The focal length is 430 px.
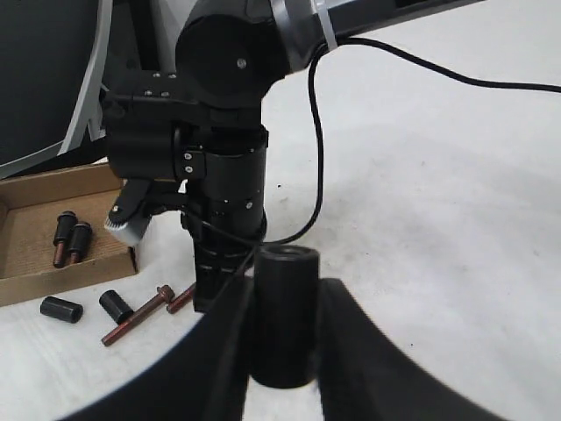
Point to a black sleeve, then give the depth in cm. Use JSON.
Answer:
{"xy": [283, 294], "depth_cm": 10.8}

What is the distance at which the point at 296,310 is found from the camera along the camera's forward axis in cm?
10.8

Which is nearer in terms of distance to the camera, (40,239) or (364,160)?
(40,239)

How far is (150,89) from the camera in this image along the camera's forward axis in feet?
0.979

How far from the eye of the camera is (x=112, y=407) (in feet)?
0.198

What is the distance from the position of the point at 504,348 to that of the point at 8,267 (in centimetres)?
49.4

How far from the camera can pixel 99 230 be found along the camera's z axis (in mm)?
502

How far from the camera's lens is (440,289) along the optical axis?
43.9 centimetres

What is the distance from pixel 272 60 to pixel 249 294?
187 millimetres

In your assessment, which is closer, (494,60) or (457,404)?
(457,404)

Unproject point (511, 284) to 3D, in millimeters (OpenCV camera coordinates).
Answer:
(234, 94, 444)

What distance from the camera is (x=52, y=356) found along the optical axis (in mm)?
384

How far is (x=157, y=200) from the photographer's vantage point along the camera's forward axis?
0.343 metres

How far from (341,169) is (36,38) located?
0.601m

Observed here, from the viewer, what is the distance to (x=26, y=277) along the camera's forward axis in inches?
16.06

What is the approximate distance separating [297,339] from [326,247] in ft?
1.239

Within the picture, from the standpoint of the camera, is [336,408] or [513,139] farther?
[513,139]

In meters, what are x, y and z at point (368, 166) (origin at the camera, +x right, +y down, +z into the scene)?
(0.121, -0.035, 0.598)
